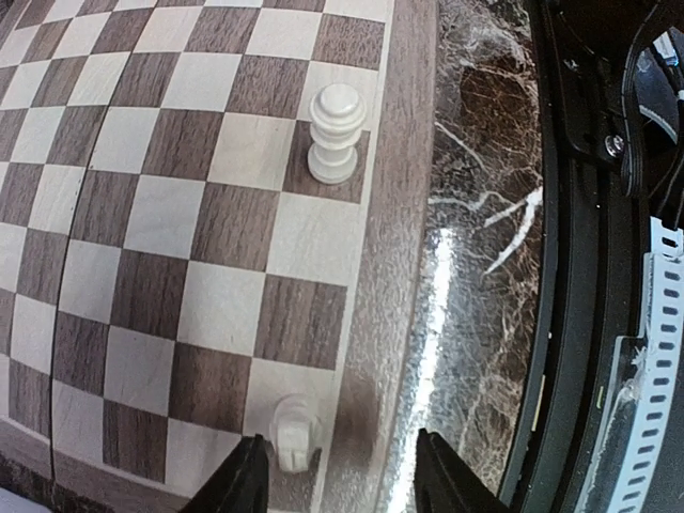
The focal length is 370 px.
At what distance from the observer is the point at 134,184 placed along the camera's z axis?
0.430ft

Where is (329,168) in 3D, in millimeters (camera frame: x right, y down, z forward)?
(-1, -31, 124)

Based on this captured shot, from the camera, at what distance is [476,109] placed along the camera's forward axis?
169 millimetres

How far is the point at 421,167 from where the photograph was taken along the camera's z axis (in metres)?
0.138

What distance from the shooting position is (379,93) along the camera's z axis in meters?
0.141

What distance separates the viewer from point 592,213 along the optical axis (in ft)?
0.541

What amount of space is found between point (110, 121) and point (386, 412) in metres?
0.166

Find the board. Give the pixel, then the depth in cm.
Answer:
(161, 214), 13.0 cm

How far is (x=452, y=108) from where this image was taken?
168 mm

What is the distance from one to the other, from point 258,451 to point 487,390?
115 millimetres

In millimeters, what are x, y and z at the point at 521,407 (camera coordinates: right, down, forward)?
(91, 72, 151)

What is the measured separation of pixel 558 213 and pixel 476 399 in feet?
0.335

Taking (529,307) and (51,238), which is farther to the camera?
(529,307)

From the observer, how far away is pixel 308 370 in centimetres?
12.6

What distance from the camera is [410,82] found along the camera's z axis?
0.142 meters

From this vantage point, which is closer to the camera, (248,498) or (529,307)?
(248,498)

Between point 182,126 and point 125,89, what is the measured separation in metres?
0.040

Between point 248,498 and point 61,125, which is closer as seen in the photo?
point 248,498
